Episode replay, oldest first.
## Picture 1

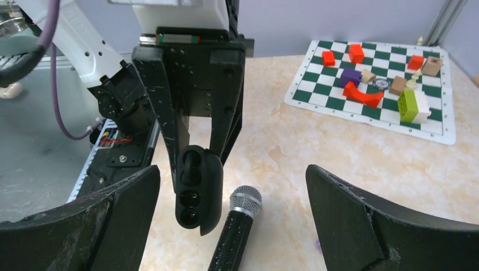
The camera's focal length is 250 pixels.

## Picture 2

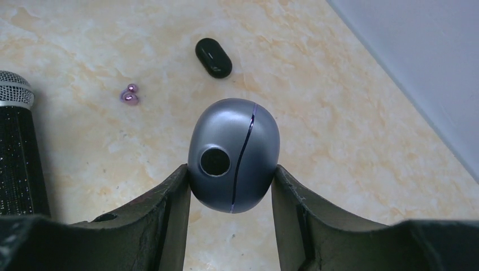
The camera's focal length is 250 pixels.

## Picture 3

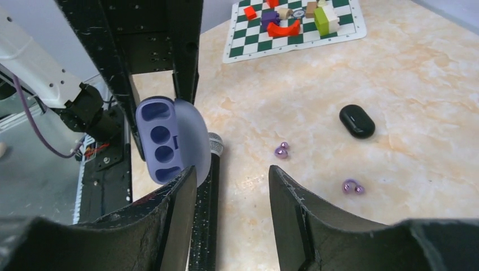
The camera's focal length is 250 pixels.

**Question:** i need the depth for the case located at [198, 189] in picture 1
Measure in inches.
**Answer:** 7.3

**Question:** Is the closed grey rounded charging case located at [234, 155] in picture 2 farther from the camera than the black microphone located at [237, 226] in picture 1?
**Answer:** No.

